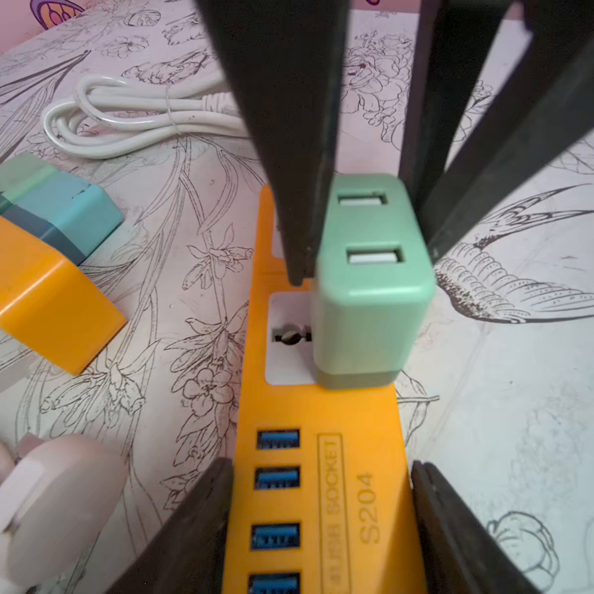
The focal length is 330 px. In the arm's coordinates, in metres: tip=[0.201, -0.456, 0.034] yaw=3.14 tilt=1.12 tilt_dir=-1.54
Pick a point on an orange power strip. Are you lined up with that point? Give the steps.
Orange power strip: pixel (322, 520)
Where the gripper would land if lowered vertically: (326, 479)
Gap right in the picture ≈ 0.000 m
Gap up in the picture ≈ -0.010 m
Picture right, in the arm's axes = (cos(yaw), sin(yaw)) = (cos(3.14), sin(3.14)) = (-1.000, 0.002)
Picture up, in the arm's axes = (-sin(yaw), cos(yaw)) = (-0.002, -1.000)
Move = gap right × picture right + gap up × picture up = 0.000 × (-1.000, 0.002) + (-0.010) × (-0.002, -1.000) = (0.000, 0.010) m
New position = tip + move = (0.201, -0.456) + (0.000, 0.010) = (0.201, -0.446) m
Length of the move = √(0.000² + 0.010²) = 0.010 m
Lined up (within 0.02 m)? 0.010 < 0.02, so yes
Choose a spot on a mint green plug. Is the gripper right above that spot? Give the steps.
Mint green plug: pixel (375, 281)
Where the gripper would land if lowered vertically: (326, 479)
Gap right in the picture ≈ 0.015 m
Gap up in the picture ≈ 0.027 m
Picture right, in the arm's axes = (cos(yaw), sin(yaw)) = (cos(3.14), sin(3.14)) = (-1.000, 0.002)
Picture up, in the arm's axes = (-sin(yaw), cos(yaw)) = (-0.002, -1.000)
Move = gap right × picture right + gap up × picture up = 0.015 × (-1.000, 0.002) + 0.027 × (-0.002, -1.000) = (-0.015, -0.027) m
New position = tip + move = (0.201, -0.456) + (-0.015, -0.027) = (0.186, -0.483) m
Length of the move = √((-0.015)² + (-0.027)²) = 0.031 m
Lined up (within 0.02 m)? 0.031 ≥ 0.02, so no
